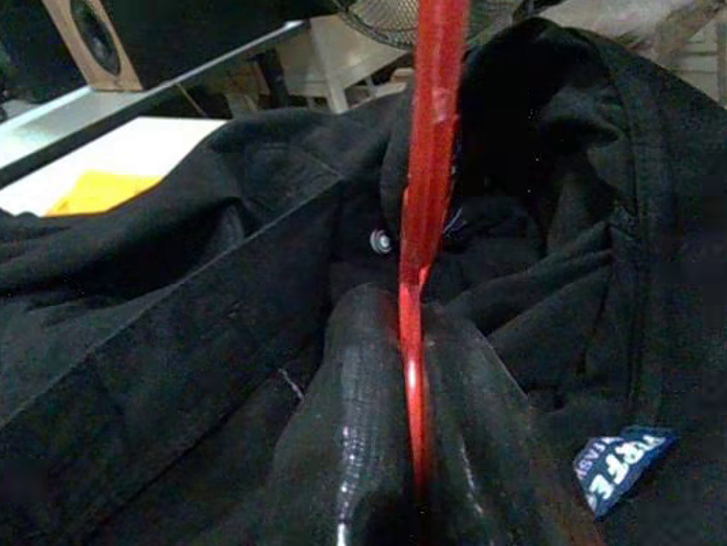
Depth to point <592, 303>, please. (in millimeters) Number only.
152
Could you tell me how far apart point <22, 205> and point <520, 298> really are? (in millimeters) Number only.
504
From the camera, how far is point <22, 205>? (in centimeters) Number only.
50.5
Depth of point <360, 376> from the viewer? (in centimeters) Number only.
6.8
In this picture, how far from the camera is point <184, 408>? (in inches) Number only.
6.4
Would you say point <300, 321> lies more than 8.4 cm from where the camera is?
Yes.
